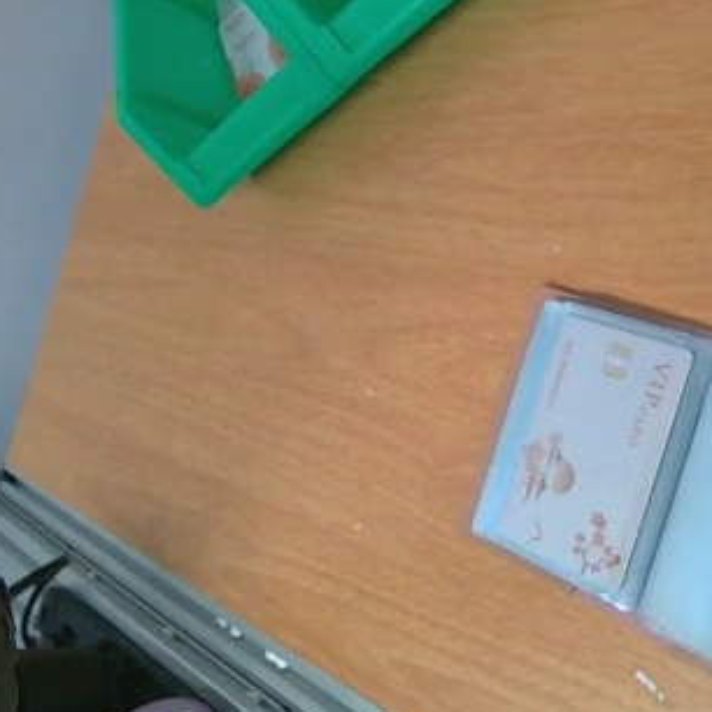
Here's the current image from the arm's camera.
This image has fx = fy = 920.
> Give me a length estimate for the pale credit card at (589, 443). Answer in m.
0.088 m
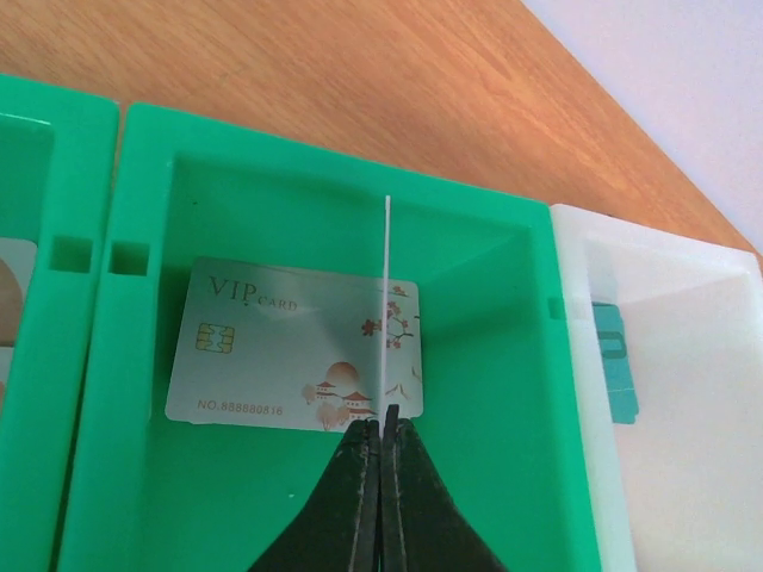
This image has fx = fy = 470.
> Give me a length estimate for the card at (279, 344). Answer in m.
0.089 m
